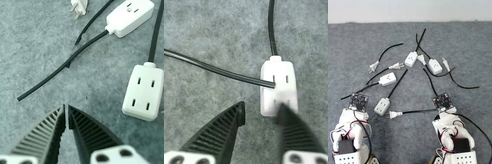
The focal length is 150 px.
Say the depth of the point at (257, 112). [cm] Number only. 14.5
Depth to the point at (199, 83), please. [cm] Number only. 14.4
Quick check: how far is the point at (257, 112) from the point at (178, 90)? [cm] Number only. 7.3
